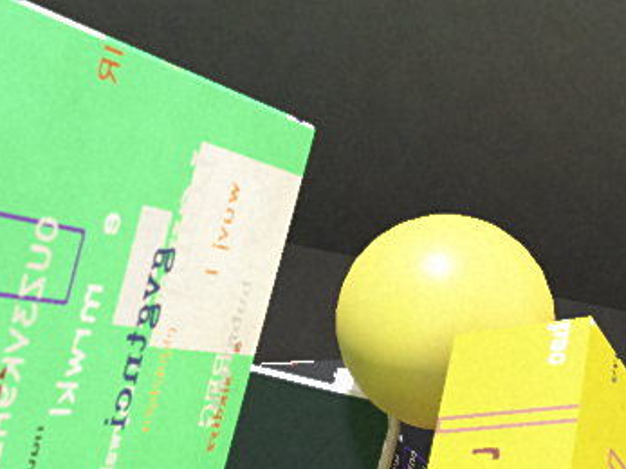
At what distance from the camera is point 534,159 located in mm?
512

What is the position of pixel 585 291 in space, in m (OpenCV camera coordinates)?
(0.122, 0.026, 0.597)

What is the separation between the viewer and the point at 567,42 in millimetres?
447

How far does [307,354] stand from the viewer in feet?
1.933

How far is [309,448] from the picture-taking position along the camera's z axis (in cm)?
41.9

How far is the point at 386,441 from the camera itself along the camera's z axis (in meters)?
0.413

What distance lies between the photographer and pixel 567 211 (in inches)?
21.28

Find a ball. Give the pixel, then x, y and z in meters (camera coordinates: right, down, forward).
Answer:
[432,307], at (0.034, 0.021, 0.375)

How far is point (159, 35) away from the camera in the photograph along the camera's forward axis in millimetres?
489

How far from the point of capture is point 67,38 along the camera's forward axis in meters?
0.251
